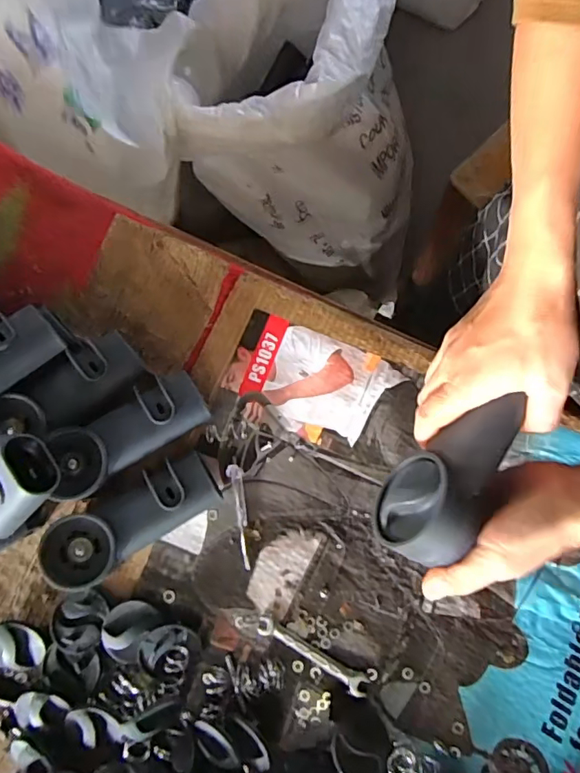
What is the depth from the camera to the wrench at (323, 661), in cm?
49.6
